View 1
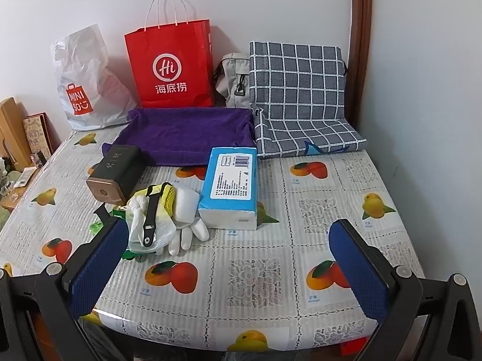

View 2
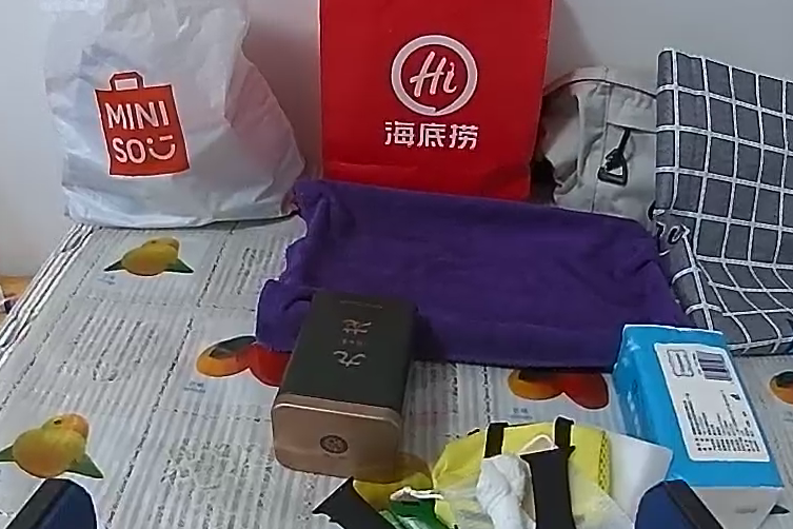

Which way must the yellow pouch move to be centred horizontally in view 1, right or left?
right
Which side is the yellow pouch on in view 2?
right
